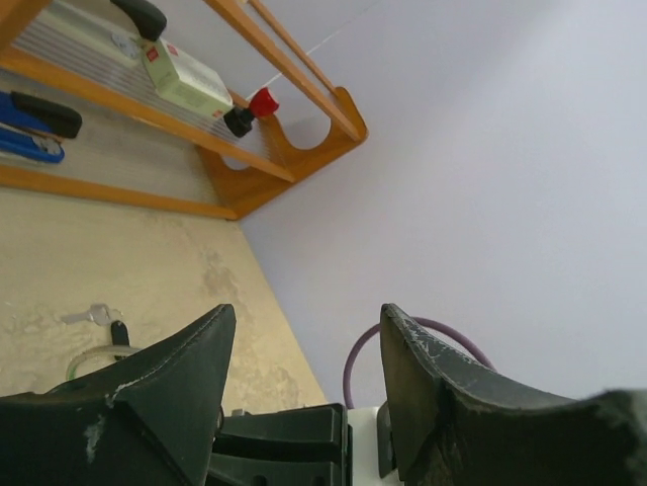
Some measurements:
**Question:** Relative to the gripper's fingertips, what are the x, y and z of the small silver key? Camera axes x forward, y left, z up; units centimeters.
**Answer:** (26.9, 23.7, -4.8)

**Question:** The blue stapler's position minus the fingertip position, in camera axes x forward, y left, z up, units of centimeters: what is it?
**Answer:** (25.3, 29.1, 15.1)

